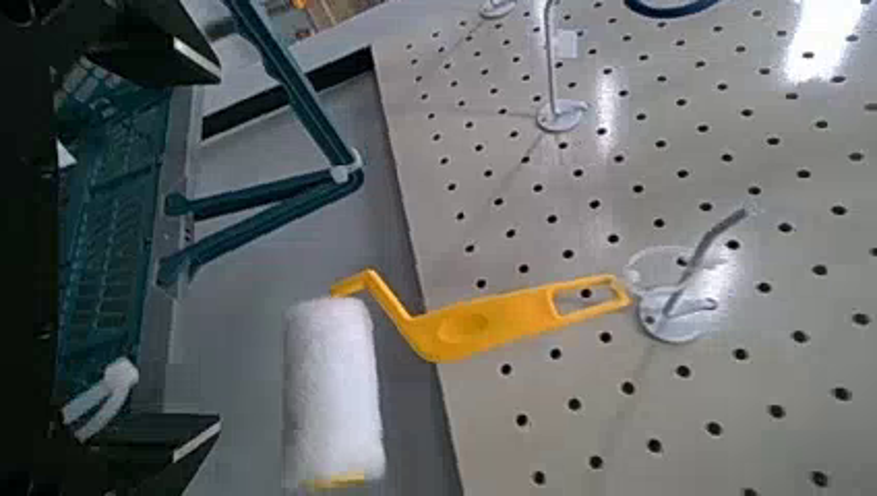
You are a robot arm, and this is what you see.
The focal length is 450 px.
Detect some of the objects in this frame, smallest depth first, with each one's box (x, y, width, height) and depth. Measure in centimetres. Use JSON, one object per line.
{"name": "metal pegboard hook", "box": [625, 207, 130, 136], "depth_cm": 24.0}
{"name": "metal pegboard hook", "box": [536, 0, 51, 132], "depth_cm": 34.0}

